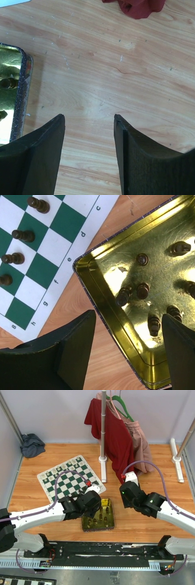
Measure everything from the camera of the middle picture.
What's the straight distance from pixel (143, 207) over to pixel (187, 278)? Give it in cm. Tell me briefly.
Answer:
Between pixel (143, 207) and pixel (187, 278), the distance is 10.2 centimetres.
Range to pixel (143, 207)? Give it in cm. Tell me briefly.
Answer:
The range from the camera to pixel (143, 207) is 20.6 centimetres.
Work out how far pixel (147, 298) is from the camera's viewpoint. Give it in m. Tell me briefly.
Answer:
The camera is separated from pixel (147, 298) by 0.223 metres.
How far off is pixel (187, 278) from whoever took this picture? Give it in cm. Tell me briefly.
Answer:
Measured from the camera, pixel (187, 278) is 20.4 centimetres away.
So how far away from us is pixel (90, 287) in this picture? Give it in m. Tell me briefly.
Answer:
The z-distance from the camera to pixel (90, 287) is 0.204 metres.
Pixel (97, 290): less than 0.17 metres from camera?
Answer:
No.
